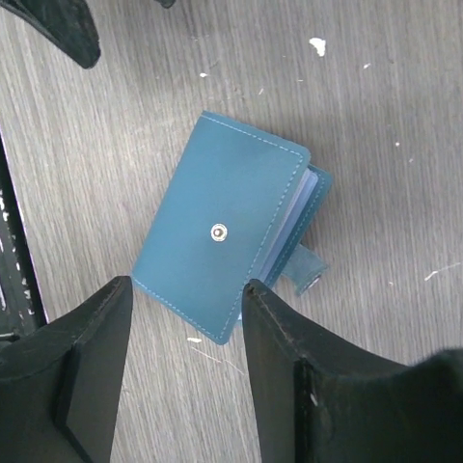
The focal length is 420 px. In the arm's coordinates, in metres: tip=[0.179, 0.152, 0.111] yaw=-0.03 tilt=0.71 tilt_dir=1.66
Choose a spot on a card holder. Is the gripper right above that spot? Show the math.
Card holder: at (219, 221)
Going straight down, the gripper lands at: (198, 252)
Gap right in the image ≈ 0.011 m
Gap up in the image ≈ 0.016 m
Image right, in the arm's axes = (cos(yaw), sin(yaw)) = (cos(-0.03), sin(-0.03)) = (1.000, -0.030)
Image up, in the arm's axes = (-sin(yaw), cos(yaw)) = (0.030, 1.000)
Move = gap right * image right + gap up * image up = 0.011 * (1.000, -0.030) + 0.016 * (0.030, 1.000) = (0.011, 0.016) m
Target = tip + move = (0.179, 0.152) + (0.011, 0.016) = (0.190, 0.168) m
Length of the move = sqrt(0.011^2 + 0.016^2) = 0.019 m
Lined up (within 0.02 m)? 0.019 < 0.02, so yes
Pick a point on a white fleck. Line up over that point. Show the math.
White fleck: at (315, 40)
Going straight down, the gripper lands at: (198, 252)
Gap right in the image ≈ 0.060 m
Gap up in the image ≈ 0.108 m
Image right, in the arm's axes = (cos(yaw), sin(yaw)) = (cos(-0.03), sin(-0.03)) = (1.000, -0.030)
Image up, in the arm's axes = (-sin(yaw), cos(yaw)) = (0.030, 1.000)
Move = gap right * image right + gap up * image up = 0.060 * (1.000, -0.030) + 0.108 * (0.030, 1.000) = (0.063, 0.106) m
Target = tip + move = (0.179, 0.152) + (0.063, 0.106) = (0.242, 0.258) m
Length of the move = sqrt(0.063^2 + 0.106^2) = 0.123 m
Already lined up (within 0.02 m)? 0.123 >= 0.02, so no
